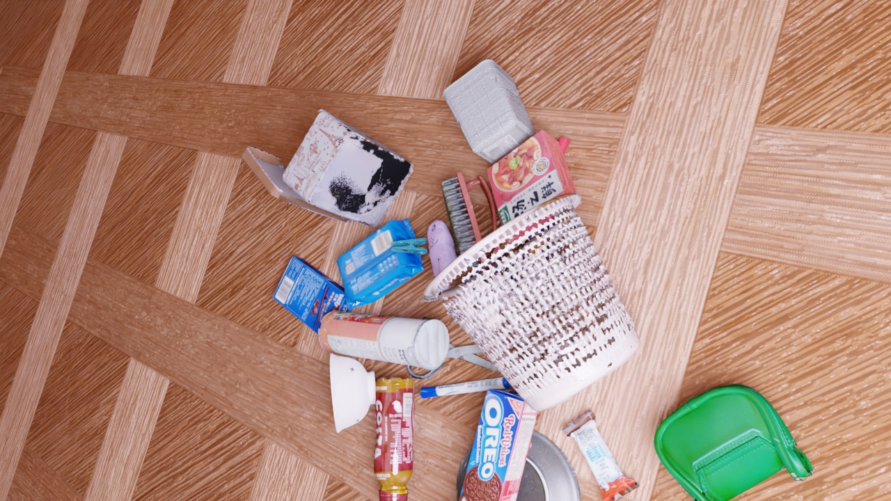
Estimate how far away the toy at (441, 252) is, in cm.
94.9
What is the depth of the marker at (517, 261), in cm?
89.6
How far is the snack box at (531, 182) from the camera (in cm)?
87.8
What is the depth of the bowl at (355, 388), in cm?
96.8
